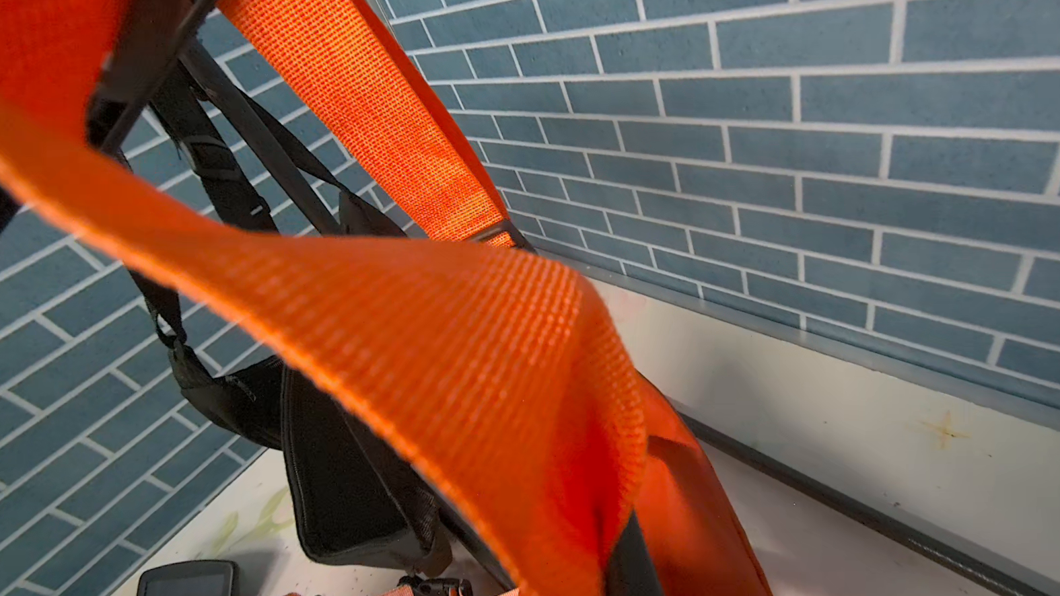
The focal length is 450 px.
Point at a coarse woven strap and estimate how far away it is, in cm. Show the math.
Pixel: (291, 1)
Opposite edges: (294, 90), (380, 22)
Span in pixels = sqrt((380 - 294)^2 + (90 - 22)^2) = 110 px
Real span ≈ 3.8 cm
Distance = focal length * real span / span in pixels = 450 * 3.8 / 110 = 15.5 cm
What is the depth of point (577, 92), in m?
0.488
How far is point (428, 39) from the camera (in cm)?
59.0
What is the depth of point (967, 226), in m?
0.330
